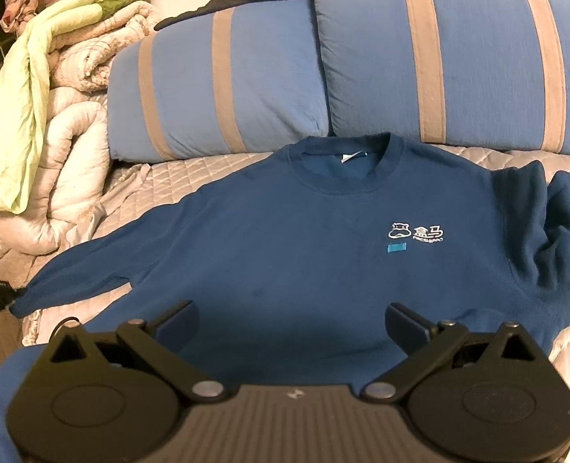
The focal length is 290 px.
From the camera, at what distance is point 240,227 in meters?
0.39

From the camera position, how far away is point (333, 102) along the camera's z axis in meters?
0.46

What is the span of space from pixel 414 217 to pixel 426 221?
0.052ft

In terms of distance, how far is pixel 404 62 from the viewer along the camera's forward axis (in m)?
0.36

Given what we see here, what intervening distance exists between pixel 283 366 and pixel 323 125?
1.313ft

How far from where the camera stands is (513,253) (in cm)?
22.3

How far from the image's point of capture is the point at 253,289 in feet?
0.98

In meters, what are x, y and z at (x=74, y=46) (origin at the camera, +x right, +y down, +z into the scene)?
(-0.597, -0.519, 0.537)

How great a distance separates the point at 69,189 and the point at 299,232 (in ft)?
1.89

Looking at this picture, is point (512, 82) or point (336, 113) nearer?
point (512, 82)

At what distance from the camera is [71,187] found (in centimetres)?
55.4

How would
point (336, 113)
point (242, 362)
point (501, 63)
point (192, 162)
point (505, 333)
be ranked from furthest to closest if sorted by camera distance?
point (192, 162) > point (336, 113) > point (501, 63) > point (242, 362) > point (505, 333)

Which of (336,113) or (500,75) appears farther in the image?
(336,113)

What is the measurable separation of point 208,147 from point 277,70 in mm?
224

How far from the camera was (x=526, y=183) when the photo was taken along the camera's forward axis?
242 millimetres

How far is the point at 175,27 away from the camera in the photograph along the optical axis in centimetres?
48.4

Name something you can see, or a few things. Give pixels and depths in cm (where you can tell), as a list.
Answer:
- lime green blanket (14, 124)
- rolled-up white duvet (74, 156): 55.7 cm
- blue sweatshirt (296, 251): 32.5 cm
- quilted bedspread (201, 168): 59.2 cm

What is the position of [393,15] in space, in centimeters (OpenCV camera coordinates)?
(16.0, -32.6, 33.0)
